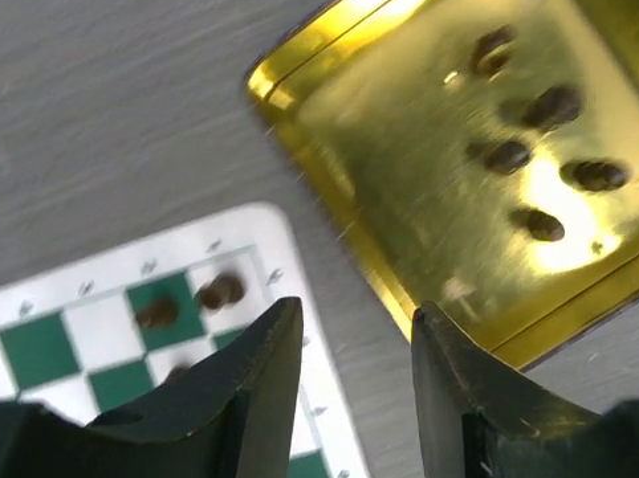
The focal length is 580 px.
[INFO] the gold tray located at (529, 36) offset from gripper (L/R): Right: 8.2 cm.
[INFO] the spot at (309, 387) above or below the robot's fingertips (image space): Below.
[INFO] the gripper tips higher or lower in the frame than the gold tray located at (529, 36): Lower.
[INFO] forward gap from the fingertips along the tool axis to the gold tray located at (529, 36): 16.8 cm.
